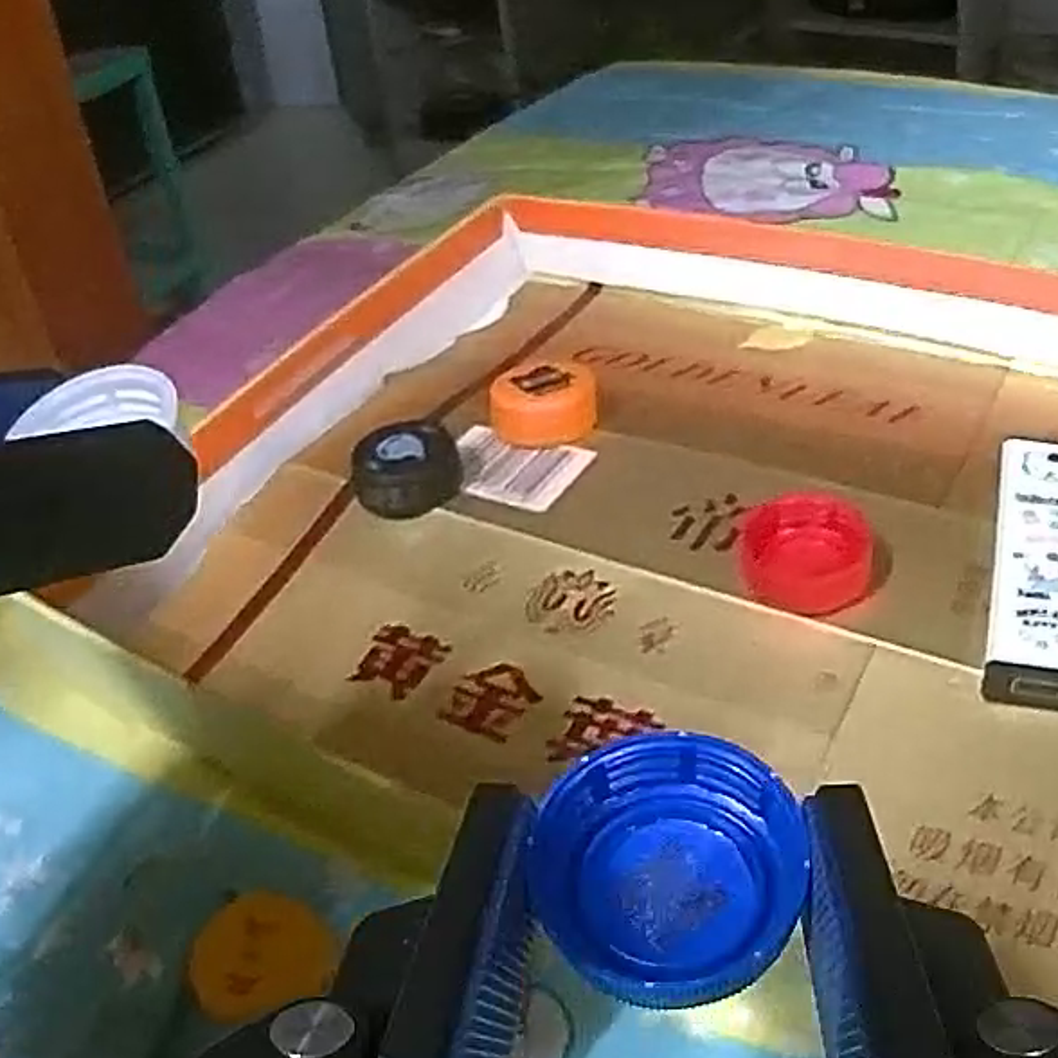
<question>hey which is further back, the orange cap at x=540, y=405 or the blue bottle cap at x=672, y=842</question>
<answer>orange cap</answer>
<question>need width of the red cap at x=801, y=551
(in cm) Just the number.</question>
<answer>3.1</answer>
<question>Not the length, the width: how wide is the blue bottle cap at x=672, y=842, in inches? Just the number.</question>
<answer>1.2</answer>
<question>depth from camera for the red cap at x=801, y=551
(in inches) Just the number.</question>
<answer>10.1</answer>
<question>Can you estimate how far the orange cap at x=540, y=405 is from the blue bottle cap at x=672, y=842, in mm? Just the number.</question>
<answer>205</answer>
